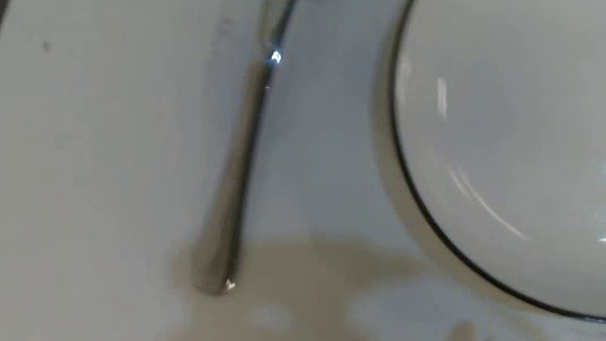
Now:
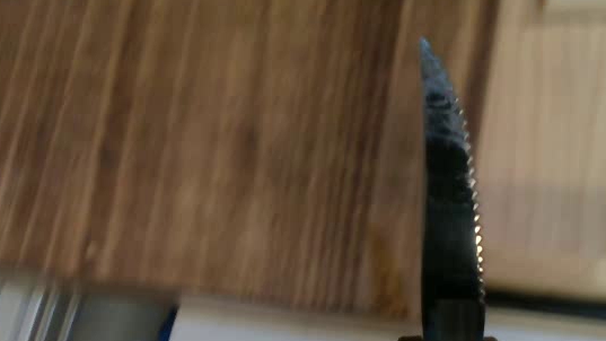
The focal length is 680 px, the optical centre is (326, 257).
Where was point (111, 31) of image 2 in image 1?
out of view
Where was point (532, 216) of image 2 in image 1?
out of view
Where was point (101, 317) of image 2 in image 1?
out of view
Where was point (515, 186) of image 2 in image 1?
out of view
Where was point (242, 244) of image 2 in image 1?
out of view
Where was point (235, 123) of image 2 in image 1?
out of view
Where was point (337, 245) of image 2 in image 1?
out of view
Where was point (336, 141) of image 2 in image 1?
out of view
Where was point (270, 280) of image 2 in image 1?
out of view
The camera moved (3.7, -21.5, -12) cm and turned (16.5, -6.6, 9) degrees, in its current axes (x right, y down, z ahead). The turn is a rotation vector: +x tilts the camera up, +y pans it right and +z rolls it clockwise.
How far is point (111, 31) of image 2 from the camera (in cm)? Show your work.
In image 1: out of view, so can't triangulate
Estimated depth ≈ 43.9 cm
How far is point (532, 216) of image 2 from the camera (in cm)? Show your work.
In image 1: out of view, so can't triangulate
Estimated depth ≈ 44.1 cm
